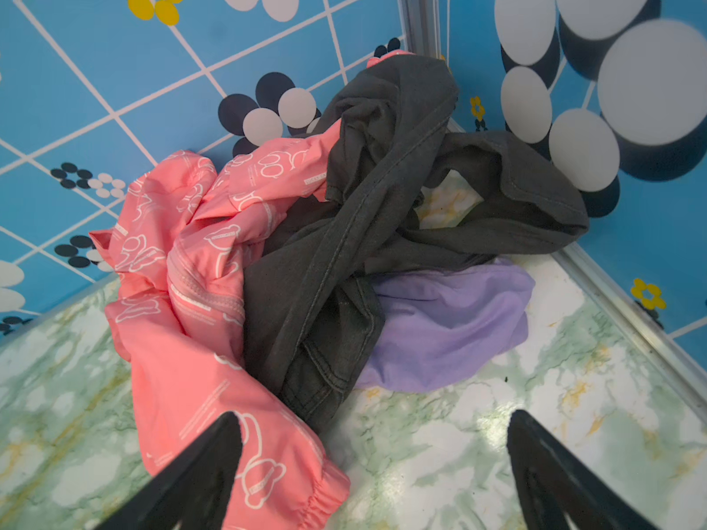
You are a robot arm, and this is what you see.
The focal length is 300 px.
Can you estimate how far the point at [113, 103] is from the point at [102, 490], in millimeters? It's about 399 mm.
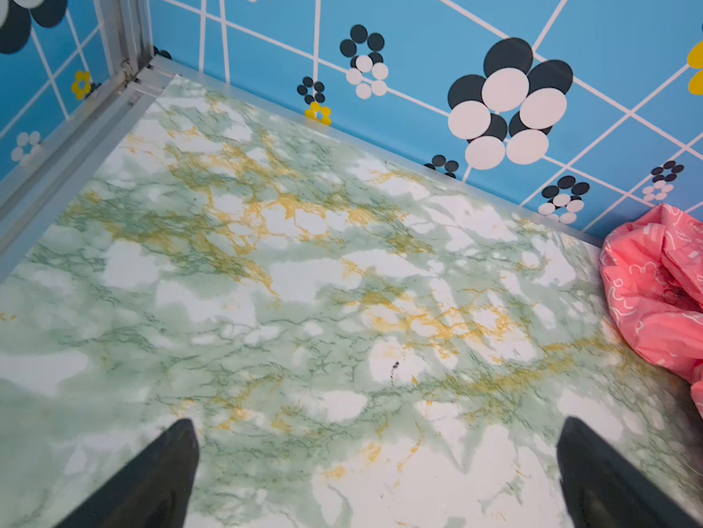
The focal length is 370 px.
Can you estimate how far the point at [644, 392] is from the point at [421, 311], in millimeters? It's about 299 mm.
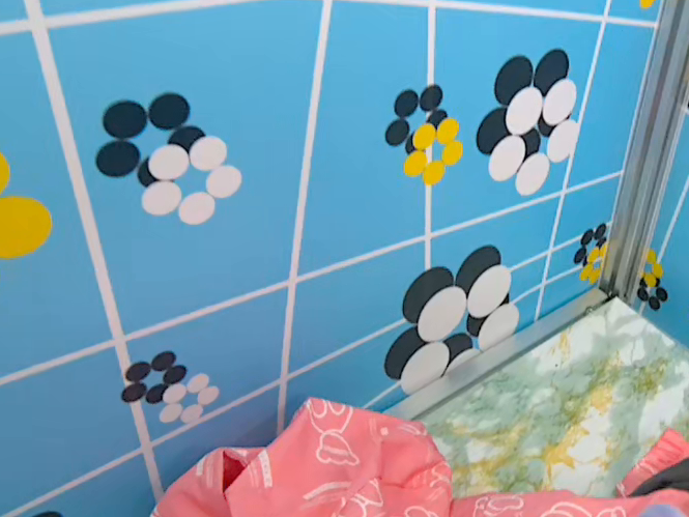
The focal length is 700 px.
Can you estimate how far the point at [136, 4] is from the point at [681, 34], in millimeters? It's about 462 mm.
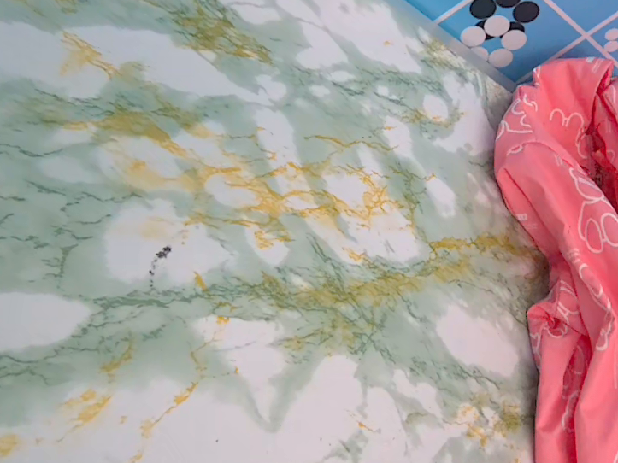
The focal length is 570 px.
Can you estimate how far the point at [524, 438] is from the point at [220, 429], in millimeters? It's about 235 mm.
